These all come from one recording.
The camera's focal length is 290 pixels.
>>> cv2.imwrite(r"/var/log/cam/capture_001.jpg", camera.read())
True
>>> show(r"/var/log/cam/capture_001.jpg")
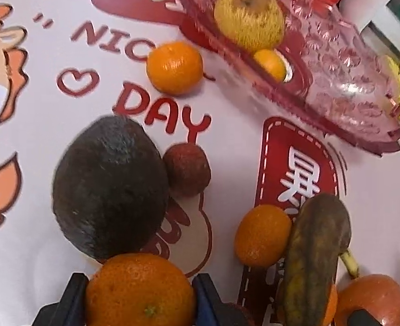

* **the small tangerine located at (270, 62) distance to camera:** 23.9 cm.
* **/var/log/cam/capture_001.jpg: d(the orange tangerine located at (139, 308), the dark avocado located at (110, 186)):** 5.1 cm.
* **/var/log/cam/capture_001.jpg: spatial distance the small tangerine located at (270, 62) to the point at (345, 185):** 13.6 cm.
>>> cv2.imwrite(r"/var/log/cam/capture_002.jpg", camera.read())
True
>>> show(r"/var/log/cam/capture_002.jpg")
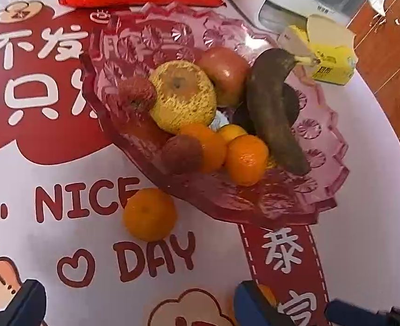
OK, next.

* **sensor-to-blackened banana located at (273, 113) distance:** 25.0 cm.
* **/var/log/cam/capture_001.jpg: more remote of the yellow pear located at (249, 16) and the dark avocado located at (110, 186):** The yellow pear.
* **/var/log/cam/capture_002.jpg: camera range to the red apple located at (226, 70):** 28.8 cm.
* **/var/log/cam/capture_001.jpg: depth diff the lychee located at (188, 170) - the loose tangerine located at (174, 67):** -2.8 cm.
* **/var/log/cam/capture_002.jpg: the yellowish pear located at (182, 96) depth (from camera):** 24.1 cm.
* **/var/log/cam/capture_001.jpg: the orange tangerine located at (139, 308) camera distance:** 8.7 cm.
